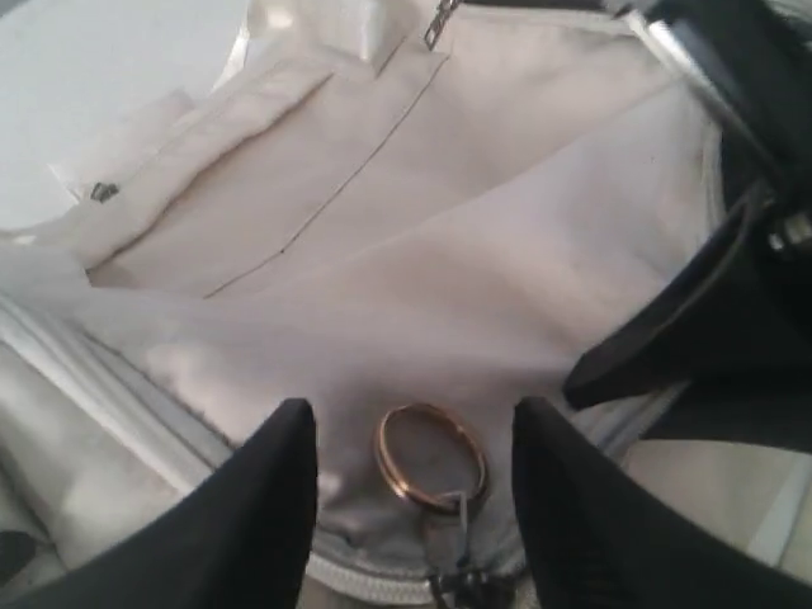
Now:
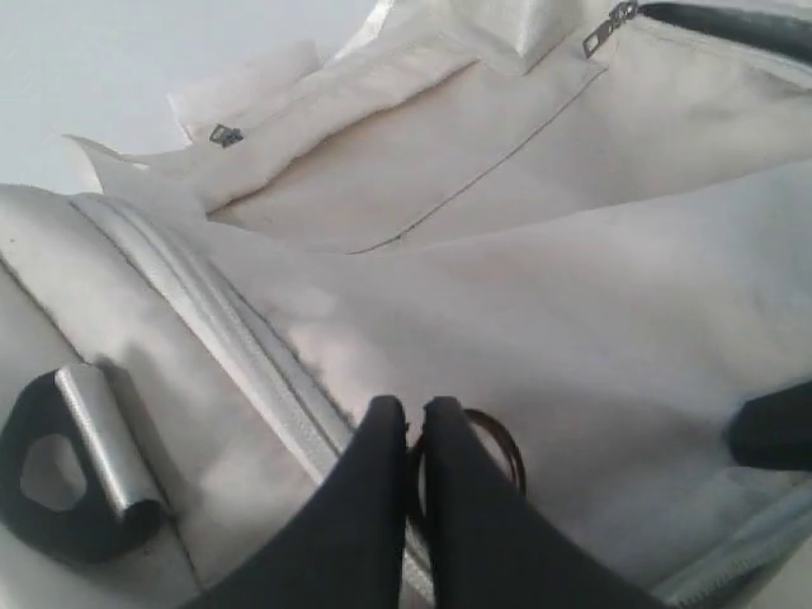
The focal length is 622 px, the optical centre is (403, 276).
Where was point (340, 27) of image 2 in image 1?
[208, 68]
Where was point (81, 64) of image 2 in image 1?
out of view
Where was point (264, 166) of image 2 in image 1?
[142, 213]
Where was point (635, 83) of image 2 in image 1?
[473, 64]
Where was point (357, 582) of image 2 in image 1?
on the gripper
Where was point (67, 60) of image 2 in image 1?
out of view
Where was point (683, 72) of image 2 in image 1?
[510, 46]
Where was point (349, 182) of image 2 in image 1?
[227, 210]
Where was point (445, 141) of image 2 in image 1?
[313, 153]
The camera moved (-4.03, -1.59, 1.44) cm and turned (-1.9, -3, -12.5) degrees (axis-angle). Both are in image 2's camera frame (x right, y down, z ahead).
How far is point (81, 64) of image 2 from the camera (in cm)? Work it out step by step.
Match in image 1: out of view, so can't triangulate
Depth ≈ 48.0 cm
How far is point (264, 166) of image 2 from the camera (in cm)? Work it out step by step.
Match in image 1: (142, 213)
Lens distortion: small
Corrected for the turn = (142, 213) rotated by (1.9, 3, 12.5) degrees = (200, 143)
Parallax in x = 200 − 264 = -64 px
Pixels from centre = 200 − 403 = -203 px
Depth = (focal length × move right − pixels from centre × move ahead) / parallax = (622 × (-4.03) − (-203) × 1.44) / (-64) = (-2506.66 − (-292.32)) / (-64) = -2214.34 / (-64) = 34.6 cm
